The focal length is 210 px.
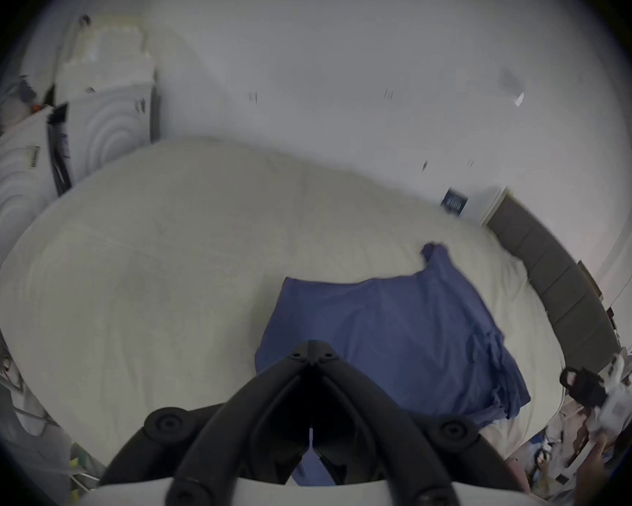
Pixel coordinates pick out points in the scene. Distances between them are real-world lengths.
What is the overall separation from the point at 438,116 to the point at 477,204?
63.9 cm

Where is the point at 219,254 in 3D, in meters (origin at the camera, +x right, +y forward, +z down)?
(-0.180, 0.360, 0.002)

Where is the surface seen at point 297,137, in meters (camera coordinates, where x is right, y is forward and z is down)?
(-0.097, 0.960, -0.597)

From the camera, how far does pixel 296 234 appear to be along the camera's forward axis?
18.25 inches

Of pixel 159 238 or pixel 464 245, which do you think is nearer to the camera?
pixel 159 238

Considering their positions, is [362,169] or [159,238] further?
[362,169]

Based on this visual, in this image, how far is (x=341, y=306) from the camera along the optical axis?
34.9 cm

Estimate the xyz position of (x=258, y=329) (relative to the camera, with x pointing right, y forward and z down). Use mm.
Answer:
(-84, 283, 112)

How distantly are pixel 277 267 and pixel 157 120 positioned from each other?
134.5cm

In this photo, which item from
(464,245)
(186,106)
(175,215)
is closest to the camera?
(175,215)

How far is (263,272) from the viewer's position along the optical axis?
0.360 meters

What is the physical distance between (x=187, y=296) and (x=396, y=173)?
1117mm

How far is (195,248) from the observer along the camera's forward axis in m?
0.353

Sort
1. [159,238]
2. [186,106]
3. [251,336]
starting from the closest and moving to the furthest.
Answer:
[251,336], [159,238], [186,106]

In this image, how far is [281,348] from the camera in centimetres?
26.7

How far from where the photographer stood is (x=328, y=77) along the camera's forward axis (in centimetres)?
75.4

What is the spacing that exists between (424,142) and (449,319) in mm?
941

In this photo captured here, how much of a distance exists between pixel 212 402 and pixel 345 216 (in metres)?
0.538

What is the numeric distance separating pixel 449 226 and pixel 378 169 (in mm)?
475

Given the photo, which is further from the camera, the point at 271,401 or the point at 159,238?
the point at 159,238

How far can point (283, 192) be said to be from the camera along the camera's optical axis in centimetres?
60.4

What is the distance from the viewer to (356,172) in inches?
41.50

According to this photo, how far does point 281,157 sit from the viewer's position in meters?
0.872
